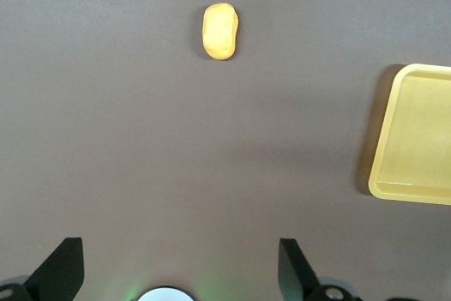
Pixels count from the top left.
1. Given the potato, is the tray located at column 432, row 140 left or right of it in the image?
right
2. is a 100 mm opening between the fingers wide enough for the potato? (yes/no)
yes
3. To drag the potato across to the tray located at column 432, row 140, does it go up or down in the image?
down
